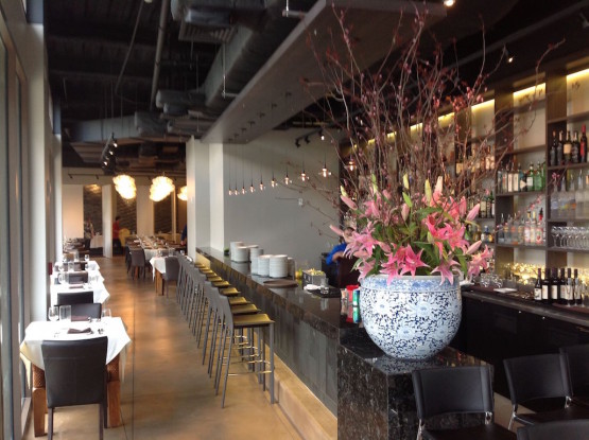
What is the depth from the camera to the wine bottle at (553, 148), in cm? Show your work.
Edge pixels: (553, 131), (552, 166)
Actual span parallel to the image plane ≈ 33.0 cm
Apparent span = √((553 − 552)² + (166 − 131)²) = 35 px
Focal length ≈ 560 px
Distance from the camera = focal length × actual span ÷ apparent span = 560 × 33.0 ÷ 35 = 528.0 cm
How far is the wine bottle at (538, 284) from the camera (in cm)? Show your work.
Edge pixels: (538, 268), (538, 301)
Actual span parallel to the image plane ≈ 25.4 cm
Apparent span = 301 − 268 = 33 px
Distance from the camera = focal length × actual span ÷ apparent span = 560 × 25.4 ÷ 33 = 431.0 cm
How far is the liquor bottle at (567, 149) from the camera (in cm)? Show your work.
Edge pixels: (567, 130), (567, 164)
Actual span parallel to the image plane ≈ 31.3 cm
Apparent span = 164 − 130 = 34 px
Distance from the camera = focal length × actual span ÷ apparent span = 560 × 31.3 ÷ 34 = 515.5 cm
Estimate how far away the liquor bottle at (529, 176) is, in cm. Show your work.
Edge pixels: (530, 164), (531, 191)
Actual span parallel to the image plane ≈ 26.6 cm
Apparent span = √((531 − 530)² + (191 − 164)²) = 27 px
Distance from the camera = focal length × actual span ÷ apparent span = 560 × 26.6 ÷ 27 = 551.7 cm
